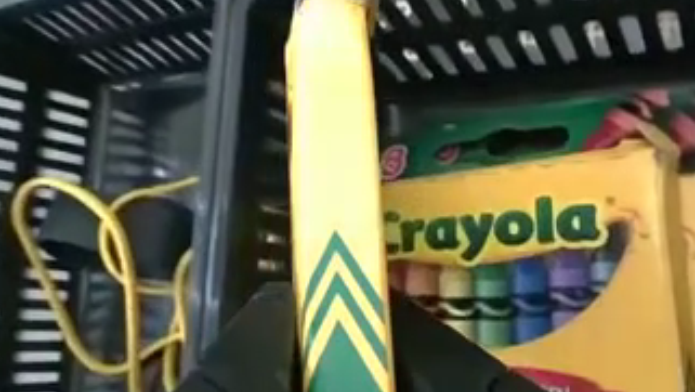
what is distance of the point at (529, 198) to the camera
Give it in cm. 14.2 cm
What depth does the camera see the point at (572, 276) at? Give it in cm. 13.6 cm
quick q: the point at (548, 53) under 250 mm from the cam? yes
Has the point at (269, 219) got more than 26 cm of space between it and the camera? no
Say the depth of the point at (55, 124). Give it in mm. 232 mm
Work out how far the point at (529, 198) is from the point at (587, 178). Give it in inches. 0.4 in
